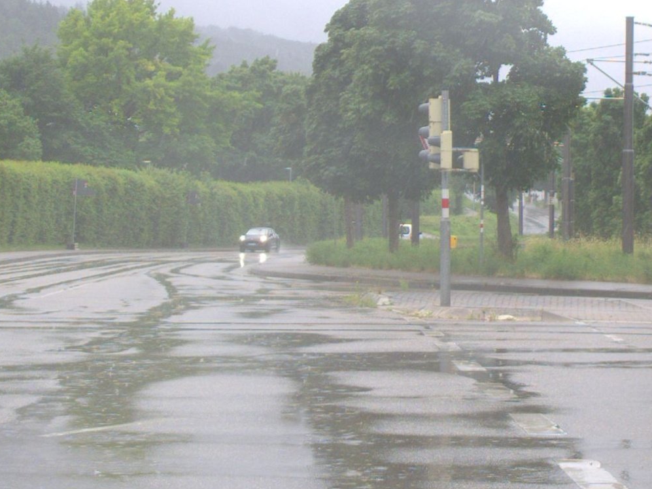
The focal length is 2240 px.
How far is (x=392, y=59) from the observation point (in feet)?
173

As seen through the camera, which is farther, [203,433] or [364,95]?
[364,95]

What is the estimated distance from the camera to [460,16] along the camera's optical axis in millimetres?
52980

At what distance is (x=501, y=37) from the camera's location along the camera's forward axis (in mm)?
52420

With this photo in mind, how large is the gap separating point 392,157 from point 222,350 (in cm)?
4004

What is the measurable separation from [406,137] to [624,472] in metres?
41.3

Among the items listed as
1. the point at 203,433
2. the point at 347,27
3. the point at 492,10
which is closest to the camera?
the point at 203,433

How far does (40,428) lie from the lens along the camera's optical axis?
15.4 m

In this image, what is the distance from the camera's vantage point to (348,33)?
64456 mm

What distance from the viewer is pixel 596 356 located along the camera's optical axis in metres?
22.8

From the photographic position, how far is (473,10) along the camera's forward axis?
174 feet

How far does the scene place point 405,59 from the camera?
174ft

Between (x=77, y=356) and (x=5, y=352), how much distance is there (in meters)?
1.16

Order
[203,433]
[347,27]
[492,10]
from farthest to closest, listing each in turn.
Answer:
[347,27] → [492,10] → [203,433]

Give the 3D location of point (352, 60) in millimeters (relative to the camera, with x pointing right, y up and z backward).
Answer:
(763, 5233, -64122)

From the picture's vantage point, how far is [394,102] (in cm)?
5290

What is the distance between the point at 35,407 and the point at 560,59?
37.7 meters

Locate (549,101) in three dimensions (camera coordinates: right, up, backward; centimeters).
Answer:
(516, 328, -5186)

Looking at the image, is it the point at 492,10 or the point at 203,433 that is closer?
the point at 203,433

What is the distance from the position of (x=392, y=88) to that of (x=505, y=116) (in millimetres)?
2826

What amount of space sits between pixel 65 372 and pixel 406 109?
32910mm

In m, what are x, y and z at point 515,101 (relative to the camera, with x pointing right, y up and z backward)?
(4.40, 3.31, -51.95)
